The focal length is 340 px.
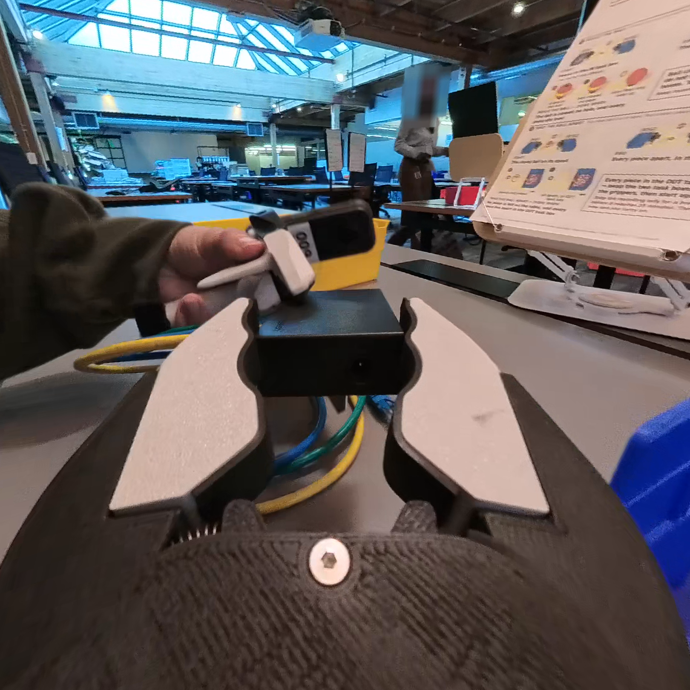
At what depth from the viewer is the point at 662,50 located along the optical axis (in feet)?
1.253

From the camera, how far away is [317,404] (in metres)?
0.285

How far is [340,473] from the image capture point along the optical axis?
217 mm

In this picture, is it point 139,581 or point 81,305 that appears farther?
point 81,305

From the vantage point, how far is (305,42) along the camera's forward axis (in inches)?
180.63

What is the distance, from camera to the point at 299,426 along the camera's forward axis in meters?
0.261

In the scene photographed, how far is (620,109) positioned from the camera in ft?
1.307

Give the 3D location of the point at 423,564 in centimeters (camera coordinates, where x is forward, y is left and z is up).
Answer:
(5.3, -1.1, -3.2)

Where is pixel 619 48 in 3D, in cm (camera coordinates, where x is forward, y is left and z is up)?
(41.9, -34.1, 37.0)

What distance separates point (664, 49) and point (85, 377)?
0.706m

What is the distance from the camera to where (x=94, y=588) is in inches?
2.02

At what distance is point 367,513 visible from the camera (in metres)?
0.199

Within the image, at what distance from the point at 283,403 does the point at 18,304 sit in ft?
0.651

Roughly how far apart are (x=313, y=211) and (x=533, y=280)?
476 millimetres

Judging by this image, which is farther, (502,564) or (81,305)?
(81,305)

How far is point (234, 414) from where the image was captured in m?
0.078

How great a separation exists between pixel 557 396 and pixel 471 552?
298 millimetres

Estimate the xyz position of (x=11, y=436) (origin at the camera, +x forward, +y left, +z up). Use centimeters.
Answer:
(24.2, 24.2, -6.6)

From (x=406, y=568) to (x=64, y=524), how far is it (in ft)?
0.184

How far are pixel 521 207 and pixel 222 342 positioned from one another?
490 millimetres
